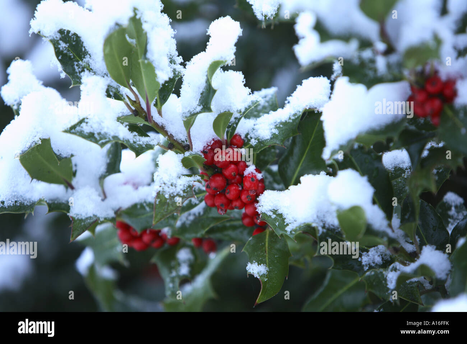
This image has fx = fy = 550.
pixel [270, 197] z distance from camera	266 mm
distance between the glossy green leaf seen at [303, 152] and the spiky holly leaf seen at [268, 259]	57 mm
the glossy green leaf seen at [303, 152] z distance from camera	280 mm
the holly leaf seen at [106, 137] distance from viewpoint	259 mm
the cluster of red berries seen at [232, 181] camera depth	268 mm
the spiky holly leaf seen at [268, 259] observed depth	271 mm
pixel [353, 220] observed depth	213 mm
